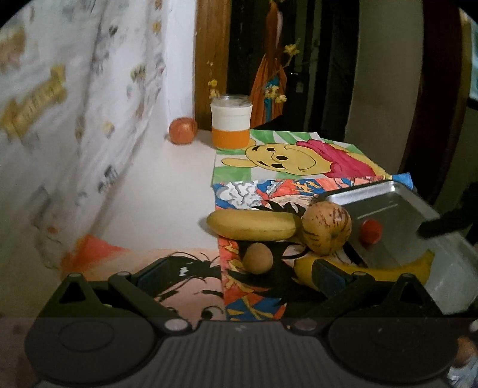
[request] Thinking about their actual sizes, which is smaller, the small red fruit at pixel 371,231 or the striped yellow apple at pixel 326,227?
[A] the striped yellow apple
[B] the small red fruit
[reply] B
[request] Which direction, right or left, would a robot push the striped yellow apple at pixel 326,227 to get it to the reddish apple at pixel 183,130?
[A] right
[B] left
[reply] B
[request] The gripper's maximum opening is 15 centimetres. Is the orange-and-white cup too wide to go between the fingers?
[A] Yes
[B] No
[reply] B
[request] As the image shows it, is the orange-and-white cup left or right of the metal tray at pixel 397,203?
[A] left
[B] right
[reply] A
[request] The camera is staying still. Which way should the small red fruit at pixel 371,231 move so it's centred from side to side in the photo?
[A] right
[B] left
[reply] B
